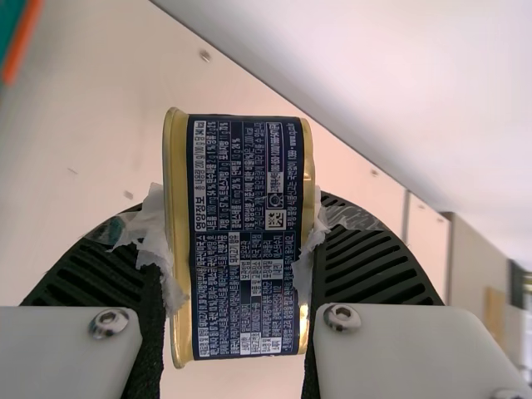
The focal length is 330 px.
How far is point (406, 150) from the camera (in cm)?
67.2
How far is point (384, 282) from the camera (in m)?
0.08
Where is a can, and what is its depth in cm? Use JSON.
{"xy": [238, 172], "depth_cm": 10.2}
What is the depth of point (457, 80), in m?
0.46
